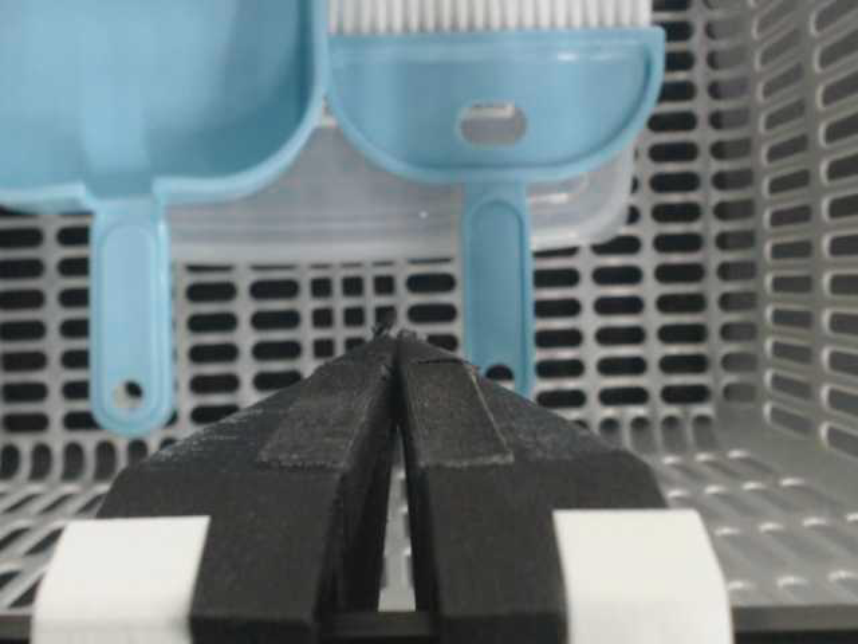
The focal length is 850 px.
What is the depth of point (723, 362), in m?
0.409
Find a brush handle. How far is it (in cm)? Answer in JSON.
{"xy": [498, 282], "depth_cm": 31.9}
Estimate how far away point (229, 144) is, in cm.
32.0
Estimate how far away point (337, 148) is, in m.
0.325
